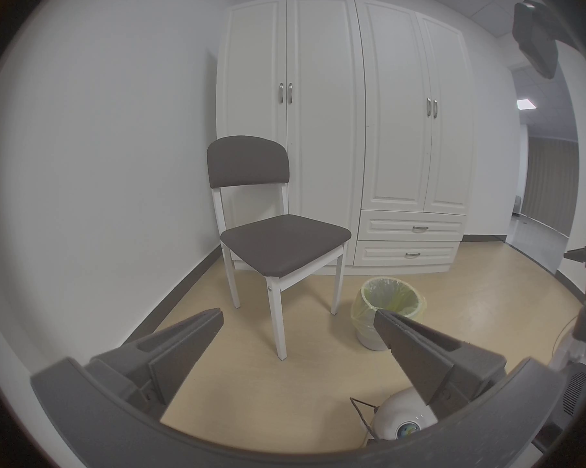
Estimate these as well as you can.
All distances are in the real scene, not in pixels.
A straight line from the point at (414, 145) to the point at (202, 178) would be 131.6 cm long.
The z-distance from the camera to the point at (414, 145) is 70.2 cm.
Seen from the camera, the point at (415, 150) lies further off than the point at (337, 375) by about 22.8 cm.
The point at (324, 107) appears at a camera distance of 69.5 cm.
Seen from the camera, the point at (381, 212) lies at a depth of 86.5 cm.
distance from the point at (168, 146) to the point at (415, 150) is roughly 131.8 cm
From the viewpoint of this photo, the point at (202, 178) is 103.7 cm away.
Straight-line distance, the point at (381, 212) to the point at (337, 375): 81.0 cm.
